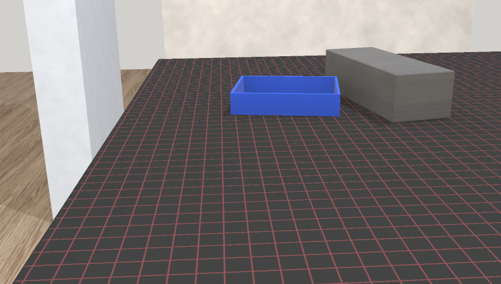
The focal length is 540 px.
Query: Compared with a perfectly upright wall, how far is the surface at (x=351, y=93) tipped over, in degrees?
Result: 0
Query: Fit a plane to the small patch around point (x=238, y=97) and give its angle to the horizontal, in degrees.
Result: 90
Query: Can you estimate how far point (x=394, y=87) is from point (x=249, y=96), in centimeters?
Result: 12.9
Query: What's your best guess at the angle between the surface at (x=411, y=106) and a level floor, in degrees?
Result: 90
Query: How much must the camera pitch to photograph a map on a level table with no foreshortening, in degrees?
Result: 72
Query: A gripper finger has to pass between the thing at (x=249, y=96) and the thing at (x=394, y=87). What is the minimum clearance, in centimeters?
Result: 0.5
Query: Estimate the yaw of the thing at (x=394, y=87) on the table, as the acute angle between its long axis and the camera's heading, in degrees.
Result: 14
